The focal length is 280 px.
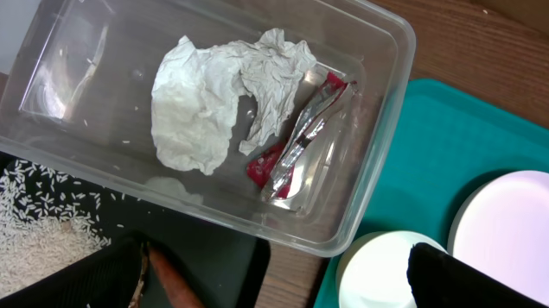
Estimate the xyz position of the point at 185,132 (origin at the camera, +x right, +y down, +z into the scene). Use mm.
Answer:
(-85, -21, 269)

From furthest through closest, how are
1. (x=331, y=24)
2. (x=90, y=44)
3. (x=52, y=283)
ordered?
(x=90, y=44) > (x=331, y=24) > (x=52, y=283)

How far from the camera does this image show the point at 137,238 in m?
0.276

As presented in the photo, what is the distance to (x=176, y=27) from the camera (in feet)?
0.927

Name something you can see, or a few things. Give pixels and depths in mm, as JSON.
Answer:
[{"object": "crumpled white paper", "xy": [219, 93], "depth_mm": 268}, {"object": "red foil wrapper", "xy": [301, 141], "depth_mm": 270}]

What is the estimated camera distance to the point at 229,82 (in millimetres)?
267

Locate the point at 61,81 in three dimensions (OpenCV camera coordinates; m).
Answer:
(-0.202, -0.069, 0.265)

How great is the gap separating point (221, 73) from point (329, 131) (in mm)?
126

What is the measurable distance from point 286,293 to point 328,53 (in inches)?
10.13

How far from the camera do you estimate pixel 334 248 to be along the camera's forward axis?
0.196 metres

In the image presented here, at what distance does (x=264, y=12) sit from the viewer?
0.927 feet

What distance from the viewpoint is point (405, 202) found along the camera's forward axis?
0.316 m

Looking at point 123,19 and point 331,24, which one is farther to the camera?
point 123,19

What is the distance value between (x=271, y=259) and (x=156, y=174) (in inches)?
5.68

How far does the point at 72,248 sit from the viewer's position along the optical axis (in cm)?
26.6

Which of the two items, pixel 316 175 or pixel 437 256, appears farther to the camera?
pixel 316 175

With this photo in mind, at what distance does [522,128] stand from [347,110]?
225 mm

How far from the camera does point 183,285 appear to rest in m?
0.266
